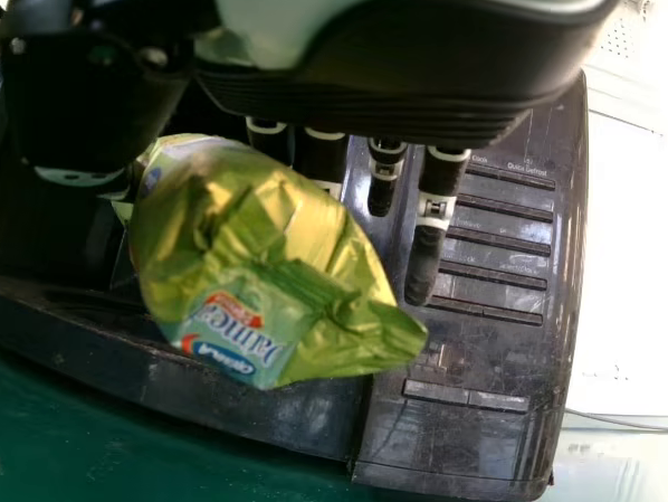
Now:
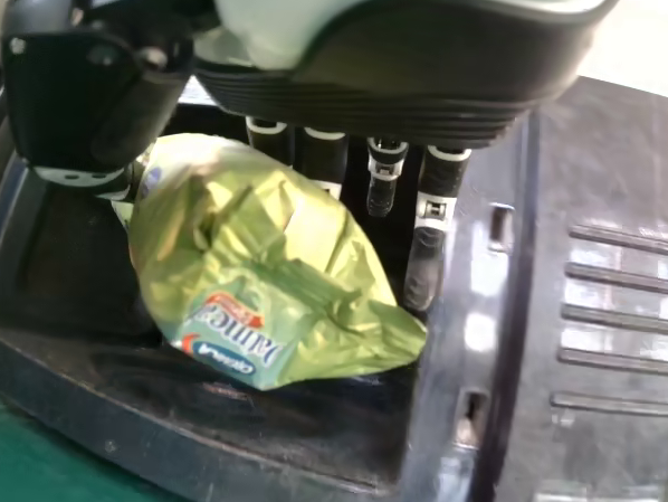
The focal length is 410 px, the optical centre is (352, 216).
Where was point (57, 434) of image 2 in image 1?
[14, 355]
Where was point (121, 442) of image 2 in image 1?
[68, 354]
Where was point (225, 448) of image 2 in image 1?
[154, 352]
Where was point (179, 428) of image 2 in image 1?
[116, 337]
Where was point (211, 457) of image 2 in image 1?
[143, 361]
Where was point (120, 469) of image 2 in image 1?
[67, 379]
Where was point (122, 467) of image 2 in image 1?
[69, 378]
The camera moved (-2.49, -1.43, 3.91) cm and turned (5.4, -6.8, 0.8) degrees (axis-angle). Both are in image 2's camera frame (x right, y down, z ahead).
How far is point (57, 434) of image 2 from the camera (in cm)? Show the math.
Match in image 1: (14, 355)
Lens distortion: too large to triangulate
Depth by eye: about 18.5 cm
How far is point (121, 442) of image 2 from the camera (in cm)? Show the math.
Match in image 1: (68, 354)
Lens distortion: too large to triangulate
Depth by eye: about 17.9 cm
